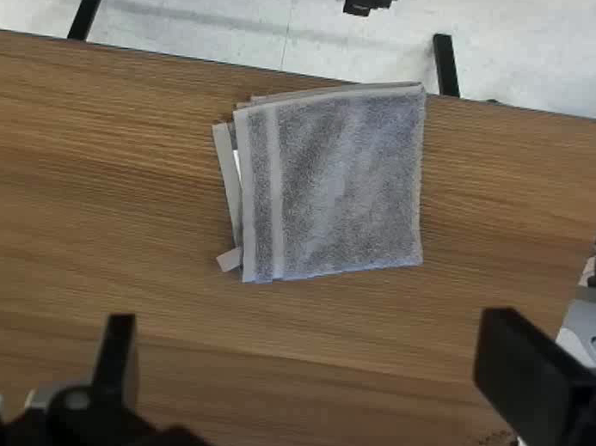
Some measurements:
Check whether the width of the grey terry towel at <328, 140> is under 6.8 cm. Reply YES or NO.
NO
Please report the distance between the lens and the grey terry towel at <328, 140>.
Roughly 57.1 cm from the viewpoint.
